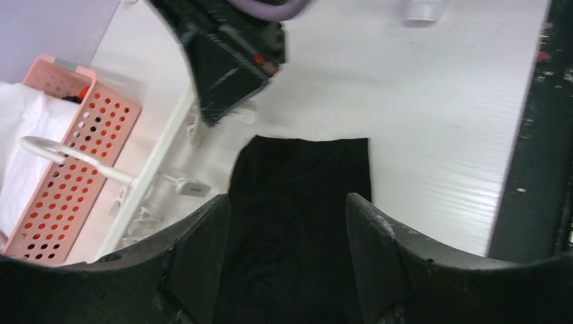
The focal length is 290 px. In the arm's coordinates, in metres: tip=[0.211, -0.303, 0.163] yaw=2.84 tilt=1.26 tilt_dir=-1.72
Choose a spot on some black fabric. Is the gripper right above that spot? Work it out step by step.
Black fabric: pixel (287, 283)
Where the gripper would land: (356, 230)
Offset right in the image ~ -0.070 m
Offset up in the image ~ -0.048 m
Image right, in the arm's axes = (cos(yaw), sin(yaw)) = (cos(2.84), sin(2.84)) = (-0.955, 0.297)
Image up, in the arm's axes = (-sin(yaw), cos(yaw)) = (-0.297, -0.955)
Move = offset right * image right + offset up * image up = -0.070 * (-0.955, 0.297) + (-0.048) * (-0.297, -0.955) = (0.081, 0.025) m
New position = tip + move = (0.211, -0.303) + (0.081, 0.025) = (0.292, -0.278) m
Distance to move = sqrt(0.081**2 + 0.025**2) = 0.085 m
Lined up (within 0.02 m)? 0.085 >= 0.02, so no
